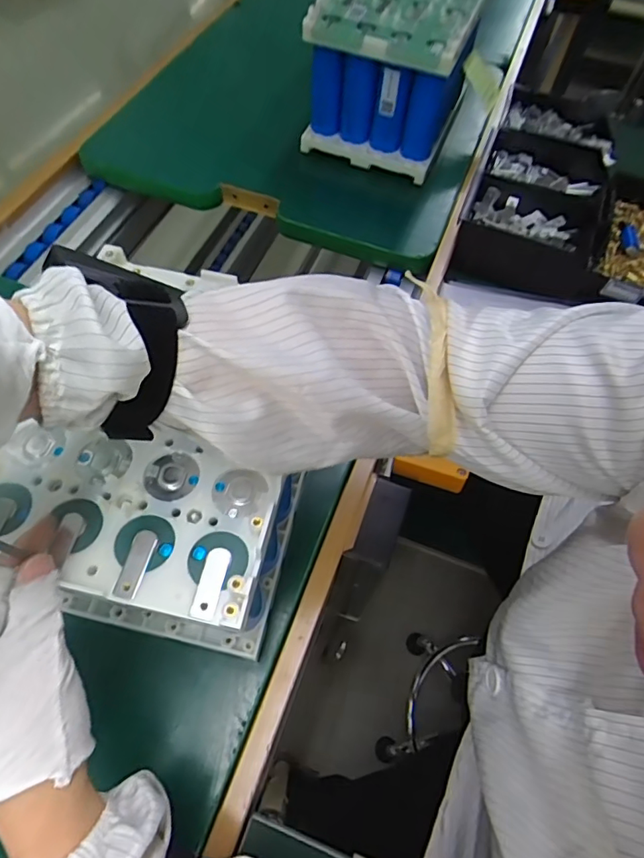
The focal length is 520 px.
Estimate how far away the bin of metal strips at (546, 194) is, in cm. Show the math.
Edge pixels: (563, 99), (523, 294)
Physical span ≈ 27.0 cm
Span in the image = √((563 - 523)² + (294 - 99)²) = 199 px
Distance = focal length × physical span / span in the image = 520 × 27.0 / 199 = 70.6 cm
